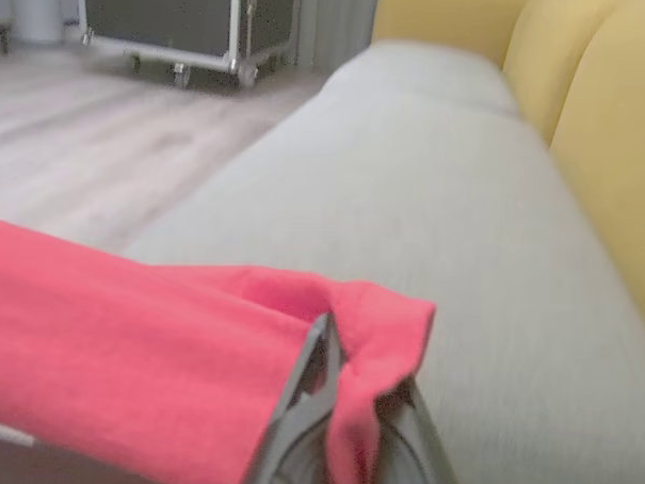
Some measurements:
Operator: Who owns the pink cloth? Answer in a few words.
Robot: Can't tell from the photo.
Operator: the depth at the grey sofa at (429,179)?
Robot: It's about 74.7 cm away.
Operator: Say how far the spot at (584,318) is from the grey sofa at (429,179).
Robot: Somewhere around 32.0 cm.
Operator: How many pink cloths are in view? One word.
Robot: One
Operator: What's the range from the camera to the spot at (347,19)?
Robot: 324.6 cm from the camera.
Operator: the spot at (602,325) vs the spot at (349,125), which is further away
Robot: The farther one is the spot at (349,125).
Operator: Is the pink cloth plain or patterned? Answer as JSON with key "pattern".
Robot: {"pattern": "plain"}
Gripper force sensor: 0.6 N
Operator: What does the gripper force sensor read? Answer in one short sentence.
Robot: The gripper force sensor reads 0.6 N.
